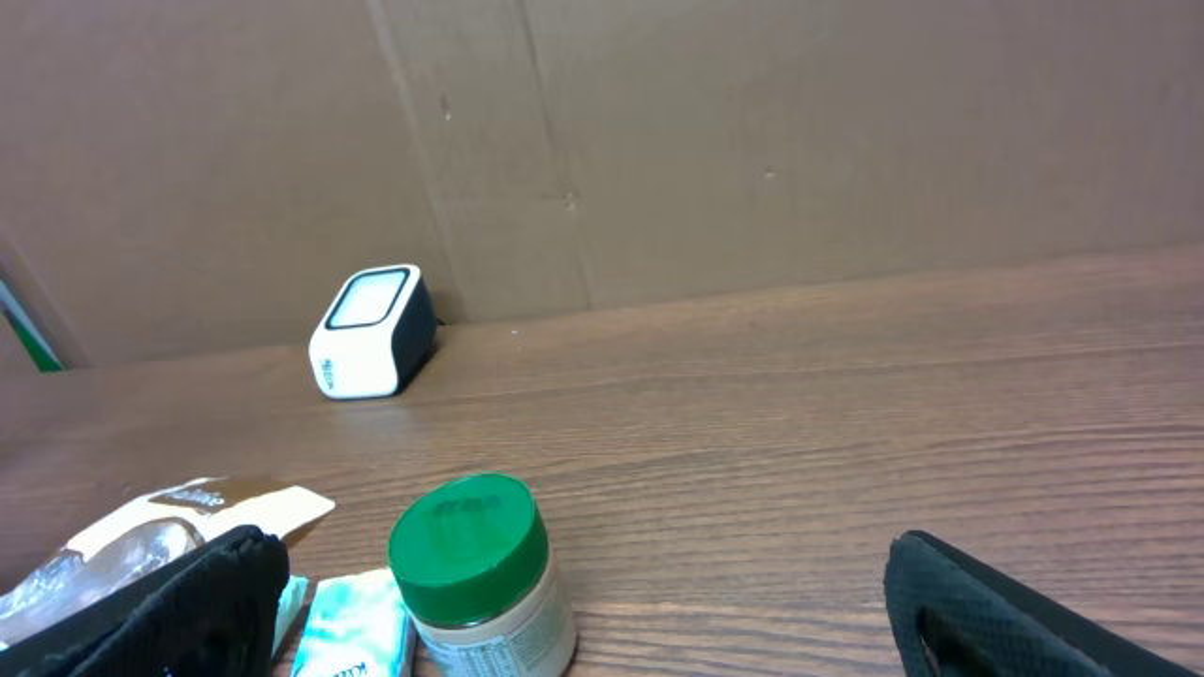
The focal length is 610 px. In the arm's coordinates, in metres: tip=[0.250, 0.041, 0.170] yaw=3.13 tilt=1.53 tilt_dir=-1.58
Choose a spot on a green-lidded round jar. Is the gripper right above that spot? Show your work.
Green-lidded round jar: pixel (471, 548)
Going straight down, the gripper lands: below the picture
Error right in the picture ≈ -0.073 m
Error up in the picture ≈ 0.114 m
Picture right, in the arm's axes = (cos(yaw), sin(yaw)) = (cos(3.13), sin(3.13)) = (-1.000, 0.012)
Picture up, in the arm's axes = (-sin(yaw), cos(yaw)) = (-0.012, -1.000)
Move = error right * picture right + error up * picture up = -0.073 * (-1.000, 0.012) + 0.114 * (-0.012, -1.000) = (0.072, -0.115) m
New position = tip + move = (0.250, 0.041) + (0.072, -0.115) = (0.322, -0.074) m
Length of the move = sqrt(0.072^2 + (-0.115)^2) = 0.136 m
Lined up (within 0.02 m)? 0.136 >= 0.02, so no
